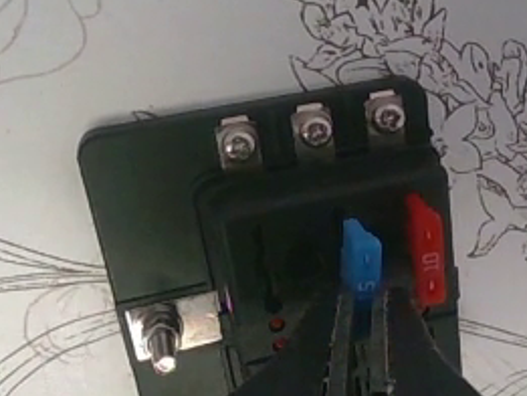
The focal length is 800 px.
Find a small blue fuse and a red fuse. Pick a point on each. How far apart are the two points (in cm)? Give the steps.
Small blue fuse: pixel (360, 247), depth ≈ 13.9 cm
Red fuse: pixel (425, 221), depth ≈ 15.4 cm
Offset in the image plane ≈ 1.3 cm
Depth offset = 15.4 − 13.9 = 1.5 cm
Total distance = √(offset in the image plane² + depth offset²) = √(1.3² + 1.5²) = 2.0 cm
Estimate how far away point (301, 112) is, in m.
0.157
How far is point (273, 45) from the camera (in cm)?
15.8
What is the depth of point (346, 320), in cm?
12.0
